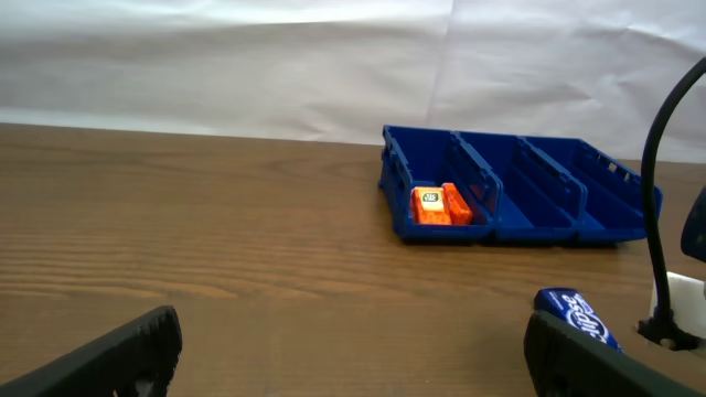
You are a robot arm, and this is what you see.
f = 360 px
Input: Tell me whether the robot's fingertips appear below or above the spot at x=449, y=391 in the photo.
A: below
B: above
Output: B
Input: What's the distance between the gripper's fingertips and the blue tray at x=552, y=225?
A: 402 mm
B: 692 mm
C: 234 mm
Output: A
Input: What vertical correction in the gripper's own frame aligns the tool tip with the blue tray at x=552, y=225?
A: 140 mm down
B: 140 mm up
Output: A
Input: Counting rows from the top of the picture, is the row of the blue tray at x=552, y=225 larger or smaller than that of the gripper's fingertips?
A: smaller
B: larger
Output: A
